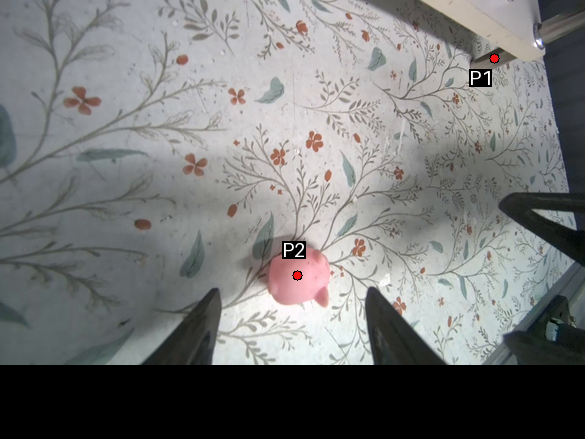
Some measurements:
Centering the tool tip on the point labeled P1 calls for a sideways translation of 28.1 centimeters to the right.
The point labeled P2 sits 3.4 centimeters from the gripper's fingertips.
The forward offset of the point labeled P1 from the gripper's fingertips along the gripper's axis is 25.9 centimeters.
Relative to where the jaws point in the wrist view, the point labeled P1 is 10.4 centimeters up.
